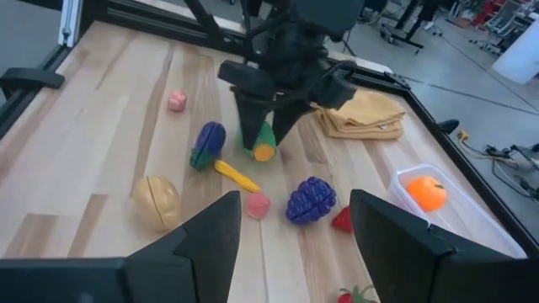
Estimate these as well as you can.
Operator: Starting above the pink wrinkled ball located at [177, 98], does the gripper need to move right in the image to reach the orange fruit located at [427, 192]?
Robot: Yes.
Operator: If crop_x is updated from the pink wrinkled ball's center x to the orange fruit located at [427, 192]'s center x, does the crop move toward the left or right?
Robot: Right.
